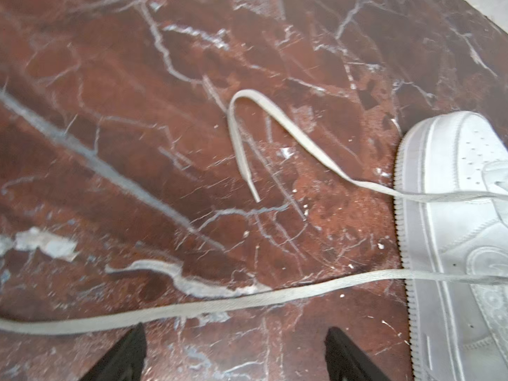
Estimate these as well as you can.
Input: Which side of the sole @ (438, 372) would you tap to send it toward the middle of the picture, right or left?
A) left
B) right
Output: B
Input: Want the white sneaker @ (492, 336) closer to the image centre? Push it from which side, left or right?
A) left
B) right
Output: B
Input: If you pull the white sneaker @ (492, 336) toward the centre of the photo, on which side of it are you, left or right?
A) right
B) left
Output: B
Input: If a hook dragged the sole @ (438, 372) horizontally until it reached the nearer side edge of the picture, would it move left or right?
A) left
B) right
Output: B
